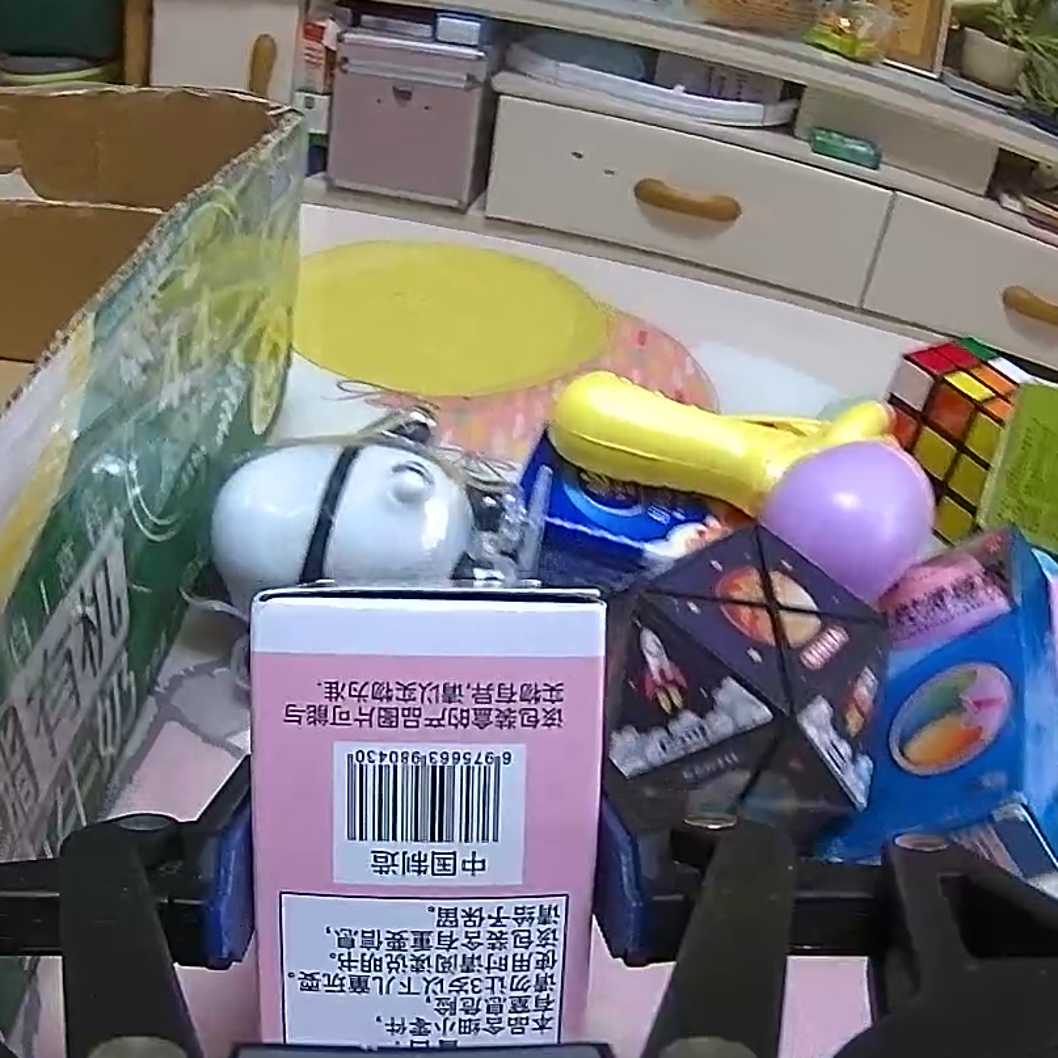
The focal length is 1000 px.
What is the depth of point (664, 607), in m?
0.175
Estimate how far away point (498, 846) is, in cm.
11.5
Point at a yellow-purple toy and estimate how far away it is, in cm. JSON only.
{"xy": [745, 459], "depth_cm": 23.5}
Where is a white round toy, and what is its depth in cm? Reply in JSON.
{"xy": [340, 511], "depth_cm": 20.4}
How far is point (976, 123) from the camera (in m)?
0.969
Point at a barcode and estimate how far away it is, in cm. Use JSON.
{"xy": [424, 799], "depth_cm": 11.5}
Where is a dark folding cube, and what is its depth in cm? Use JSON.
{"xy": [745, 682], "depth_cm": 16.3}
